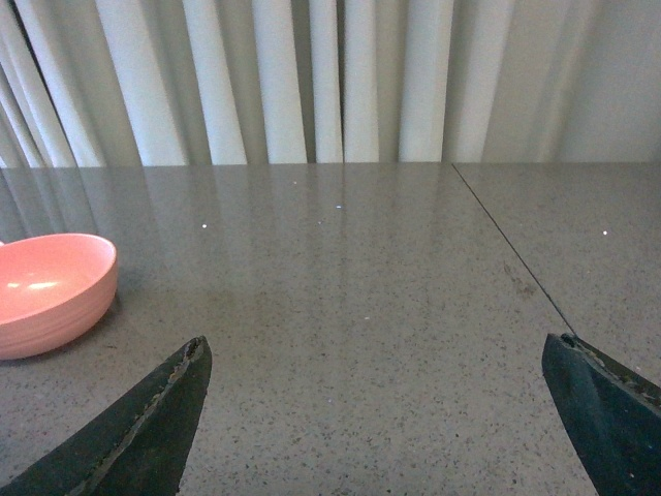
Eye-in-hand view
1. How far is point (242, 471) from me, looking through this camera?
Looks like 9.4 inches.
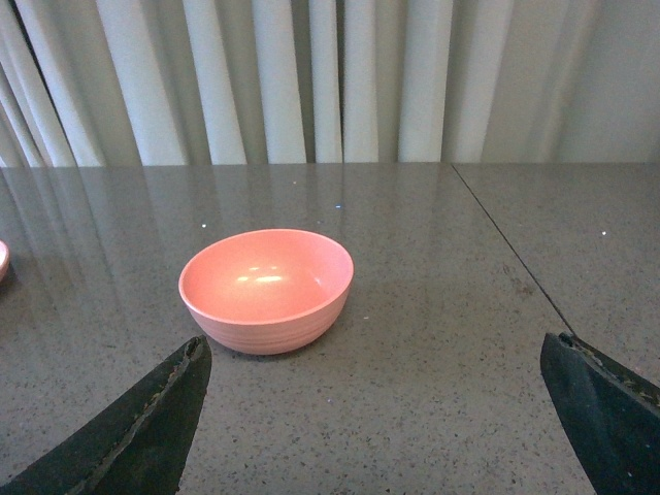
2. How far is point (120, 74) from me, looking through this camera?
Looks like 25.6 inches.
